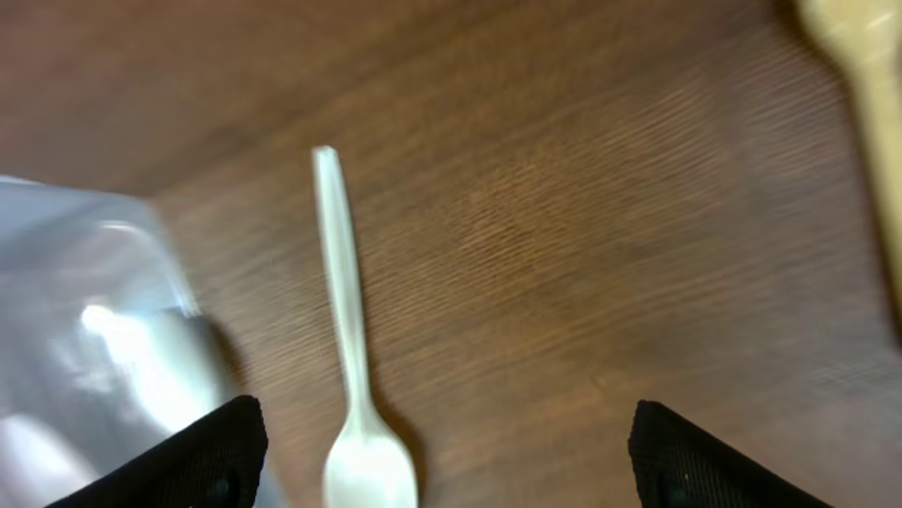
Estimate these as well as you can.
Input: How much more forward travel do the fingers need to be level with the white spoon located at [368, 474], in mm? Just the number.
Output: 57
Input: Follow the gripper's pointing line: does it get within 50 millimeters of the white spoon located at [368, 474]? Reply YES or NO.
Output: NO
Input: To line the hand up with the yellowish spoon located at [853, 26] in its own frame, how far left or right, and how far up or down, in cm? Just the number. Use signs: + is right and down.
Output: [12.7, -7.7]
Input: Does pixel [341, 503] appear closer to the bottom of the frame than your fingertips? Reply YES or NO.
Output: YES
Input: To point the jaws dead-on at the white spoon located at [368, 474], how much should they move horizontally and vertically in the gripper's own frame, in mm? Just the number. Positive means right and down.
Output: [-32, 86]
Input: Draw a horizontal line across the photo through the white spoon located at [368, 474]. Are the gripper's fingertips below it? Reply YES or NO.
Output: NO
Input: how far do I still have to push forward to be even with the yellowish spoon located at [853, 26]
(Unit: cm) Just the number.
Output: 8.8
